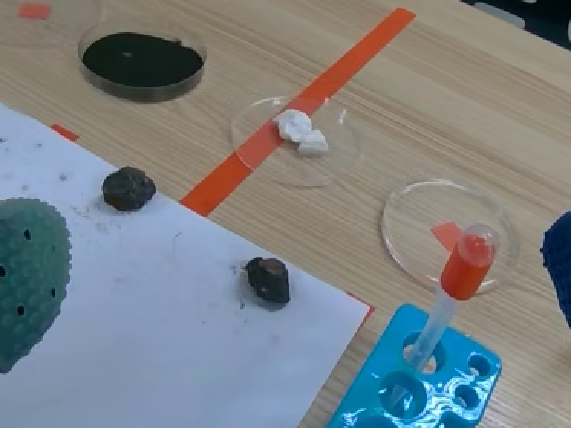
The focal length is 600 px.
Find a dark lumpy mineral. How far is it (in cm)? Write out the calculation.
Position in the image: (129, 190)
Edge pixels: (111, 205), (143, 172)
Size in pixels = √((143 - 111)² + (205 - 172)²) = 46 px
Physical size ≈ 2.6 cm
Depth = focal length × physical size / size in pixels = 600 × 2.6 / 46 = 33.9 cm
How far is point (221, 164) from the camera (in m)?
0.394
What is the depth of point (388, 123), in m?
0.461
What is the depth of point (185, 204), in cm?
36.6
